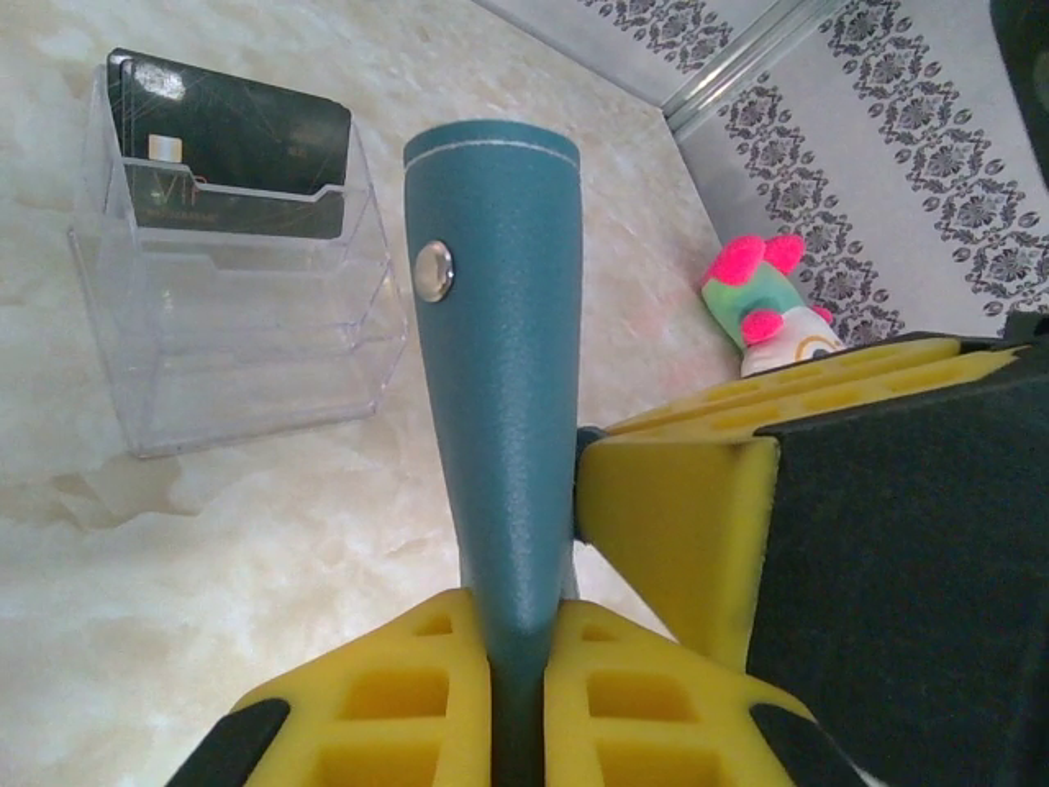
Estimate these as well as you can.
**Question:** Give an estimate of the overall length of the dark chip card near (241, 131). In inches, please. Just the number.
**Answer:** 3.4

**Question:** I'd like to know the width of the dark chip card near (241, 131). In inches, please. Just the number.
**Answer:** 2.2

